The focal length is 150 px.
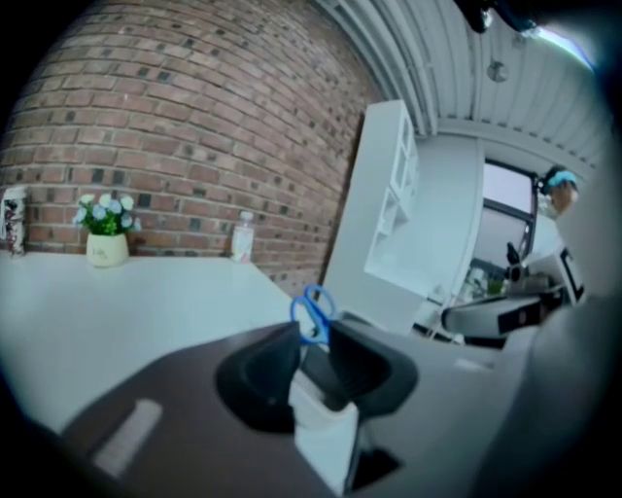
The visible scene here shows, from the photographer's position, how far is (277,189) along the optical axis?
60.0cm

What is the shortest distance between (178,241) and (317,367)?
0.536 metres

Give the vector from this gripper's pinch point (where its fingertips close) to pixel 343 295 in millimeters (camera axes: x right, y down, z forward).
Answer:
(188, 232, 763)

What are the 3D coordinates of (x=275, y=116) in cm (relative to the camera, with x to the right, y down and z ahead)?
(-14.9, -54.7, 47.0)

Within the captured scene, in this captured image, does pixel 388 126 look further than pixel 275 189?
Yes

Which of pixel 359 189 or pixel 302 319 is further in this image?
pixel 359 189

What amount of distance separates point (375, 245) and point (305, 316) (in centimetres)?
83.0

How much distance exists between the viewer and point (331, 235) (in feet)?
3.254

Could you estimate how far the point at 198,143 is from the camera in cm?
33.6

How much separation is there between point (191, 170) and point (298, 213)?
49.2 centimetres

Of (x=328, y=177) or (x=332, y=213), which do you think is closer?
(x=328, y=177)

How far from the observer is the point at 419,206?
151.6 cm

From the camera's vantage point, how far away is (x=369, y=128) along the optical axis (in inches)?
30.01

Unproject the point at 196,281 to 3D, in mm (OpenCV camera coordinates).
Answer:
(-285, 80, 305)

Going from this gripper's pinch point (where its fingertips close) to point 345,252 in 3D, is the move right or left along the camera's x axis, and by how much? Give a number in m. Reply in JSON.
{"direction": "right", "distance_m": 0.196}

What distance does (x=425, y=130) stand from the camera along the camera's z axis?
50.38 inches

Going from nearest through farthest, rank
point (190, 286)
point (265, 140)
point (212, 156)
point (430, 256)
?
point (190, 286) < point (212, 156) < point (265, 140) < point (430, 256)

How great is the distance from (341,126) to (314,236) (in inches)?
27.91

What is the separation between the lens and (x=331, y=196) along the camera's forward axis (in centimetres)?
87.1

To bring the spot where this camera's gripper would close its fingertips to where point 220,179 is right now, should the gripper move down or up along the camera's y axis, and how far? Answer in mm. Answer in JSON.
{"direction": "up", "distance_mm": 294}

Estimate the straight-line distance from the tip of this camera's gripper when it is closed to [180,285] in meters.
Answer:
0.349

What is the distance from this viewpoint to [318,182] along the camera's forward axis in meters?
0.754

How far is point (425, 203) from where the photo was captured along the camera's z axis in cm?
147.7

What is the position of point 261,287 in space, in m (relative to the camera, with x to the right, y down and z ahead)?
(-0.133, 0.102, 0.372)

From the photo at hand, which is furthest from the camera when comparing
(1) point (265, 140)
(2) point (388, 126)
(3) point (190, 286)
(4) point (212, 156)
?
(2) point (388, 126)

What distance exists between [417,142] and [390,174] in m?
1.660

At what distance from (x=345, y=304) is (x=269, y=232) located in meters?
0.616
